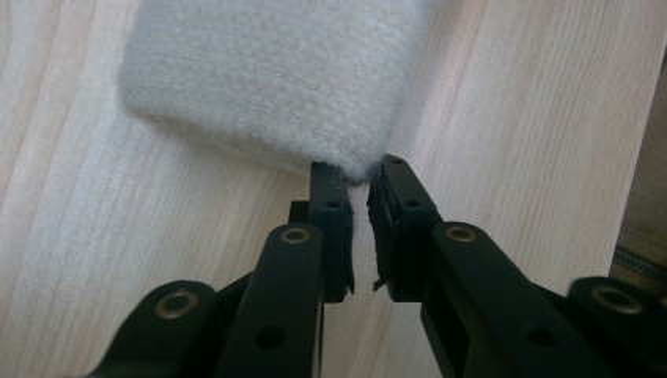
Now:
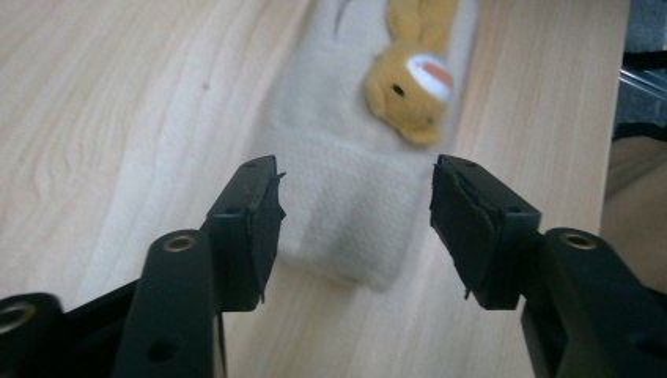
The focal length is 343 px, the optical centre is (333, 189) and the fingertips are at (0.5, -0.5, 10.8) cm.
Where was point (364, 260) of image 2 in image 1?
[328, 134]
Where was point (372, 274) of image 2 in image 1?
[341, 156]
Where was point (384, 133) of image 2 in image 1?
out of view
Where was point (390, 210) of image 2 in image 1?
[372, 55]
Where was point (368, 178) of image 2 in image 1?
[336, 2]
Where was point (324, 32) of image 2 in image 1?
out of view
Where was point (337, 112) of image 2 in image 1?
out of view
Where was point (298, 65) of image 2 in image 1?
out of view
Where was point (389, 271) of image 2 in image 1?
[368, 152]
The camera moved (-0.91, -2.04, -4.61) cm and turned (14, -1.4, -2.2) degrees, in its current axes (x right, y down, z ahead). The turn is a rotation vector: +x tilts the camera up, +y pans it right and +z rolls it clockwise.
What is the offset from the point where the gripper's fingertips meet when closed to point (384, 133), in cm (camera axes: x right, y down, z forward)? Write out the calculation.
Same point in image 1: out of view, so can't triangulate
Depth by eye ≈ 16.3 cm
Right of the camera = (x - centre x) × depth / focal length = (384 - 333) × 16.3 / 343 = 2.4 cm
Down from the camera = (y - centre y) × depth / focal length = (133 - 189) × 16.3 / 343 = -2.7 cm
Offset = (right, down, depth) - fingertips = (2.4, -2.7, 16.3) - (0.5, -0.5, 10.8) = (1.9, -2.2, 5.5) cm
Would closing now pinch that exact spot? no
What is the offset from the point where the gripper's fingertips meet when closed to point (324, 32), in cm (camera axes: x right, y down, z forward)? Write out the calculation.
Same point in image 1: out of view, so can't triangulate
Depth by eye ≈ 17.8 cm
Right of the camera = (x - centre x) × depth / focal length = (324 - 333) × 17.8 / 343 = -0.5 cm
Down from the camera = (y - centre y) × depth / focal length = (32 - 189) × 17.8 / 343 = -8.1 cm
Offset = (right, down, depth) - fingertips = (-0.5, -8.1, 17.8) - (0.5, -0.5, 10.8) = (-1.0, -7.6, 7.0) cm
Would closing now pinch that exact spot? no
